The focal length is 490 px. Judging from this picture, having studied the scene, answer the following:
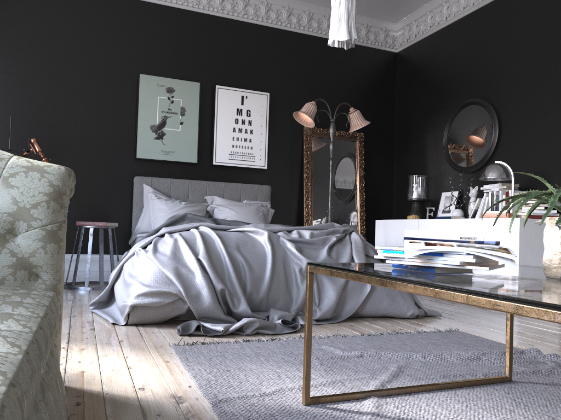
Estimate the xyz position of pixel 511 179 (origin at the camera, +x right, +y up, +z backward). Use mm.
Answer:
(2362, 416, -4968)

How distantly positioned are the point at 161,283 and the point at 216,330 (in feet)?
1.75

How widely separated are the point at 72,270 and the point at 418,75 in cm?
537

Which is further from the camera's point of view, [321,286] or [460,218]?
[460,218]

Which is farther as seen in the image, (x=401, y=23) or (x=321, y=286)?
(x=401, y=23)

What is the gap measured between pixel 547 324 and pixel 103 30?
5.71 metres

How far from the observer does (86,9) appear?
5849 millimetres

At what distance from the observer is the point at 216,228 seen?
3.97m

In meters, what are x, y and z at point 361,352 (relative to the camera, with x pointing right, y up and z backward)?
(0.45, -0.74, -2.69)

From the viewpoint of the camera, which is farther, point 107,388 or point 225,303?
point 225,303

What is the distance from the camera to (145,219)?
572 cm

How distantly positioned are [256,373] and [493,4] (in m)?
5.49

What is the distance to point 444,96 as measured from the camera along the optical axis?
652cm

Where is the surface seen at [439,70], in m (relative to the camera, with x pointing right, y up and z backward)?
(2.17, 2.04, -6.63)

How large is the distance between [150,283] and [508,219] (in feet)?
11.1

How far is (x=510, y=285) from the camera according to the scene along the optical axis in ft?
4.14

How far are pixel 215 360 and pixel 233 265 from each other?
116 cm

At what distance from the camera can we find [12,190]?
1925 millimetres

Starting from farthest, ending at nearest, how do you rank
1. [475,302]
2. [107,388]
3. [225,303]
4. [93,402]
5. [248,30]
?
[248,30] > [225,303] > [107,388] > [93,402] > [475,302]

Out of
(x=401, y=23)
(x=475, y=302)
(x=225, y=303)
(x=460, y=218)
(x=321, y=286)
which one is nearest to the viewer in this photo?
(x=475, y=302)

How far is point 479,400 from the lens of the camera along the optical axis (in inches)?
80.0

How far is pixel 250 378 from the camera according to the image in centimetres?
222

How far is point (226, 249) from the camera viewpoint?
3.66 metres
